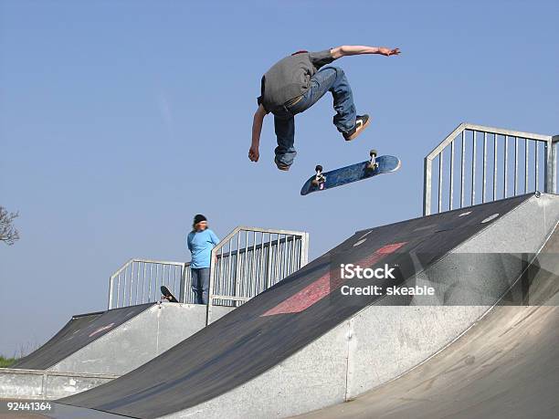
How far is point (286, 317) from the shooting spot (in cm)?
732

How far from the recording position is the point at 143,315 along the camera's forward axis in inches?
503

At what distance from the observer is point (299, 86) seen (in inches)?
300

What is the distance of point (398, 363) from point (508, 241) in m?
1.35

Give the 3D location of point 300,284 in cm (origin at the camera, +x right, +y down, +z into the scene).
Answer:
(22, 81, 872)

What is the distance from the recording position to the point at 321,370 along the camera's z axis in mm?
5645

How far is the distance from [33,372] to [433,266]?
22.0ft

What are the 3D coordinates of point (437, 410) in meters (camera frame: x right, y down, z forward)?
(0.91, 1.15, 4.63)

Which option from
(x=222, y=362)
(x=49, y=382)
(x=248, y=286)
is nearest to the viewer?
(x=222, y=362)

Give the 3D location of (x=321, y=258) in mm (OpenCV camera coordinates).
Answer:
(501, 581, 9539)

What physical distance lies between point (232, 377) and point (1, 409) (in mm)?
2731

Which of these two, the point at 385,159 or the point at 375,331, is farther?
the point at 385,159

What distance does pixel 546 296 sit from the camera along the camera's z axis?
5871 mm

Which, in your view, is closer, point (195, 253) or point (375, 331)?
point (375, 331)

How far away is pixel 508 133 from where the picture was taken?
8250mm

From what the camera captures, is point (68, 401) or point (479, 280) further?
point (68, 401)

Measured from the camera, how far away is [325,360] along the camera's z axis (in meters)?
5.66

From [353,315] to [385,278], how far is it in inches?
33.7

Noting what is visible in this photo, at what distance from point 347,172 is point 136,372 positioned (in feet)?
10.7

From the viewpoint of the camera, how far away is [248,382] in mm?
5504

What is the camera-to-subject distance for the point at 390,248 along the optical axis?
7.60 m

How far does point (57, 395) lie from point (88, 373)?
1.79ft

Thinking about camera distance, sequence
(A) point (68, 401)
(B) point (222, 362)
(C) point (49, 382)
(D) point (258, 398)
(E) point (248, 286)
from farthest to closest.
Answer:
(E) point (248, 286) → (C) point (49, 382) → (A) point (68, 401) → (B) point (222, 362) → (D) point (258, 398)
